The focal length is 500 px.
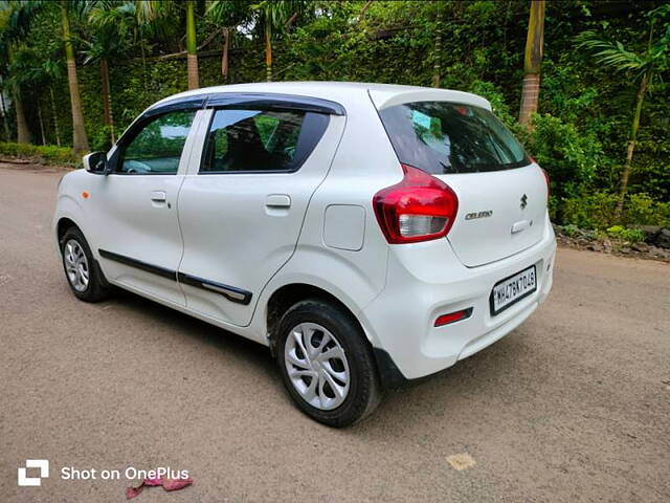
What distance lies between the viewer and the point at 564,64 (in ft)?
26.3

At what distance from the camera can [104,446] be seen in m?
2.48

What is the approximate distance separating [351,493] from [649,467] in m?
1.39

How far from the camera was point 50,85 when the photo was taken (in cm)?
1969

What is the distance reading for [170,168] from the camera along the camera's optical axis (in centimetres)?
344

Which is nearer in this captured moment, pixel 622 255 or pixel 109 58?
pixel 622 255

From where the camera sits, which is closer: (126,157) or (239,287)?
(239,287)

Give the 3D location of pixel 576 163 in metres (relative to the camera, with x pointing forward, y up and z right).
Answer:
(6.32, 1.10, 3.03)

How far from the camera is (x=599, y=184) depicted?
7719 mm

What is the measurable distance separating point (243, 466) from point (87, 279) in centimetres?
267

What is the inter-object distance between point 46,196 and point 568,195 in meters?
9.64

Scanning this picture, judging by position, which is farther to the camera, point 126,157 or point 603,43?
point 603,43

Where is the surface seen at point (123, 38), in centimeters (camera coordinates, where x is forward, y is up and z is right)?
(1480, 627, -624)

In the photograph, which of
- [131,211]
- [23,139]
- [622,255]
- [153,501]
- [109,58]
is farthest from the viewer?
[23,139]

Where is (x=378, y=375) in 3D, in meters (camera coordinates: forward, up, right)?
(2.44, -0.60, 0.21)

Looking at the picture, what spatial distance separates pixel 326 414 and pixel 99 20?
1460 centimetres

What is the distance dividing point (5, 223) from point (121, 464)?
6.61 metres

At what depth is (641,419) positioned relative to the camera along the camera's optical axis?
8.81 ft

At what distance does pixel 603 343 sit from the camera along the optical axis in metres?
3.58

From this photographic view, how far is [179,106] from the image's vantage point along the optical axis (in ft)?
11.3

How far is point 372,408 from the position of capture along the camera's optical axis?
2.49 m

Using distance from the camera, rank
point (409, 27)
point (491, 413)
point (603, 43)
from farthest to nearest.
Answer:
point (409, 27)
point (603, 43)
point (491, 413)

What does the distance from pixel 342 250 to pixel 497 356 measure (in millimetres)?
1601
